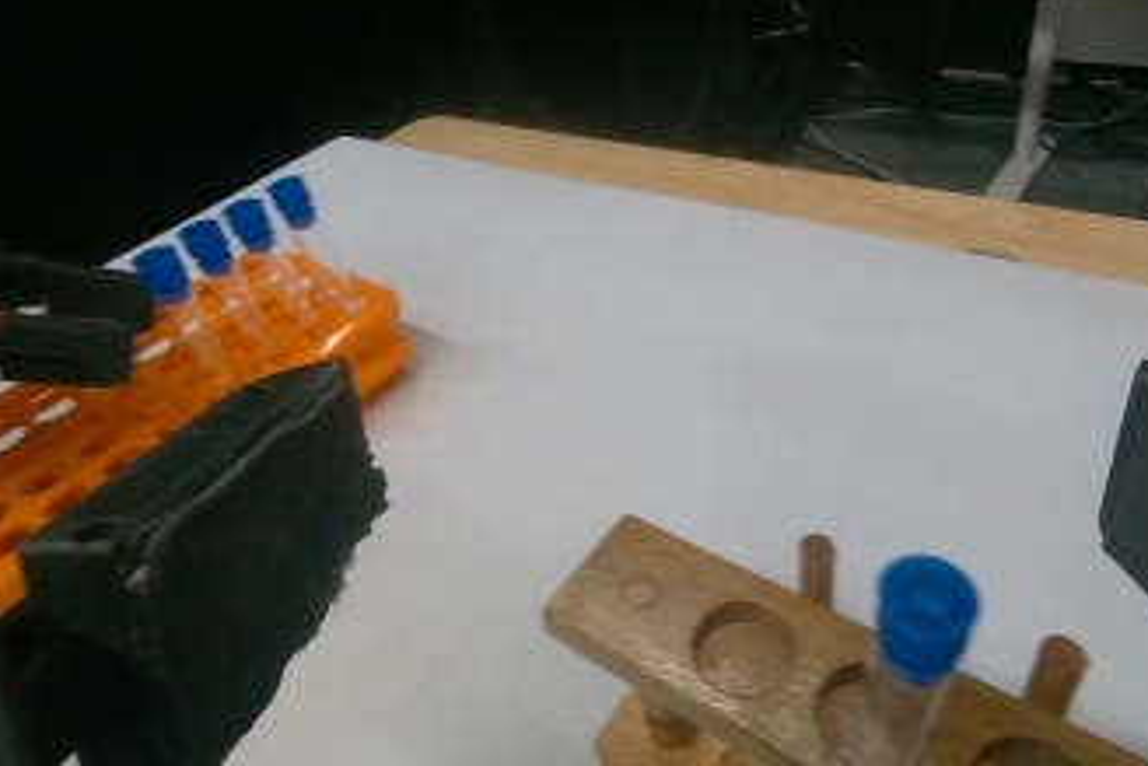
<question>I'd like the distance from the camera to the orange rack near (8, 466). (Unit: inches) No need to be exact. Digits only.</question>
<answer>12</answer>
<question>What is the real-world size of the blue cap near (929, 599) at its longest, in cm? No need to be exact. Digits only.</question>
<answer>2</answer>
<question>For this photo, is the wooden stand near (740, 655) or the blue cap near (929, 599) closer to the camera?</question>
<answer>blue cap</answer>
